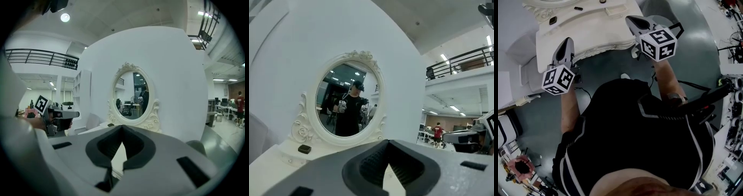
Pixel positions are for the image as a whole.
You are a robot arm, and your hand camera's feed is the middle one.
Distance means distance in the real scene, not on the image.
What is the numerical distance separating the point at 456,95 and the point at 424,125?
4.005m

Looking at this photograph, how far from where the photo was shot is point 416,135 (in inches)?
31.53

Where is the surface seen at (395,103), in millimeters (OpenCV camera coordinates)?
(212, 51, 708)

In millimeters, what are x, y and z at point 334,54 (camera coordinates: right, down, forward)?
(-275, -309, 541)

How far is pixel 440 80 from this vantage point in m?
2.211

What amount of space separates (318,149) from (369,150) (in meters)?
0.560

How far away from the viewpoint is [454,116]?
4200 millimetres

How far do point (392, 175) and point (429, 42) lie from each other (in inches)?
224.03

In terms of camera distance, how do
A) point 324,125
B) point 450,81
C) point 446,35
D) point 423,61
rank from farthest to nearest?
1. point 446,35
2. point 450,81
3. point 423,61
4. point 324,125

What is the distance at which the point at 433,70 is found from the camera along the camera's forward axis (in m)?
2.888

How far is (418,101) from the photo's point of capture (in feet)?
2.764

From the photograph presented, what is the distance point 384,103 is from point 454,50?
6.144 meters

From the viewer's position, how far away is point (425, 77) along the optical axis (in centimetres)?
94.8

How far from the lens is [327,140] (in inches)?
18.71

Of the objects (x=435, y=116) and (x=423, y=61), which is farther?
(x=435, y=116)

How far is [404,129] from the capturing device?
28.89 inches

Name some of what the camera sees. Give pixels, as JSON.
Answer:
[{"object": "oval mirror", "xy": [347, 101]}]
